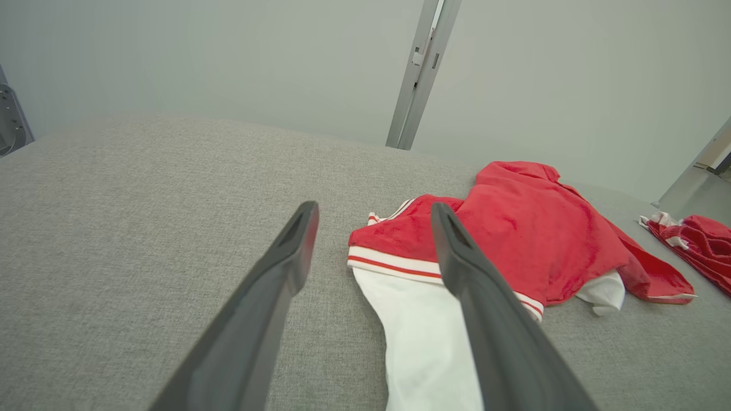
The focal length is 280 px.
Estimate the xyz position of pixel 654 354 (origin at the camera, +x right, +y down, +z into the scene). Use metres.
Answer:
(0.253, 0.139, 0.225)

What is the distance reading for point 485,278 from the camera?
0.07 meters

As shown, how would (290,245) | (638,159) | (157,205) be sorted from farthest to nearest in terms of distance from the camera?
(638,159)
(157,205)
(290,245)

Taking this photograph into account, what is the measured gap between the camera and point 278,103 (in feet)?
2.30

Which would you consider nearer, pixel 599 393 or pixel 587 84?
pixel 599 393

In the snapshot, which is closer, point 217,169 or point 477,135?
point 217,169

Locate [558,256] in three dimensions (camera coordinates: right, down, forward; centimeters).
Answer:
(17.8, 5.5, 25.1)

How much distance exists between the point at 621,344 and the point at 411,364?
199mm

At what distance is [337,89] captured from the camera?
27.20 inches

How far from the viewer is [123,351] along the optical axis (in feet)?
0.50

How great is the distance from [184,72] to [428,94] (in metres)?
0.60

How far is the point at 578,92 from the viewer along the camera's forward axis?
72.6 cm

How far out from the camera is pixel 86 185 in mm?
247

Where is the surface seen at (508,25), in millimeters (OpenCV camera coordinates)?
(333, -396, 630)

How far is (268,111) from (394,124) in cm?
33.2

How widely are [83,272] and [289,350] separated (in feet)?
0.50

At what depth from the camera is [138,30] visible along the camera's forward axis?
0.59 m

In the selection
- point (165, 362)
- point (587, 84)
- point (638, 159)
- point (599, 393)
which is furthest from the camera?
point (638, 159)

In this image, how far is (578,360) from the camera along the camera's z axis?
207 millimetres

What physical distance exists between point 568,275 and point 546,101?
0.66m

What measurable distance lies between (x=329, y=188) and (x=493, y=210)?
0.17 m

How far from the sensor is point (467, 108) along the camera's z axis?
735 millimetres

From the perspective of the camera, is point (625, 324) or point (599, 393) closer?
point (599, 393)
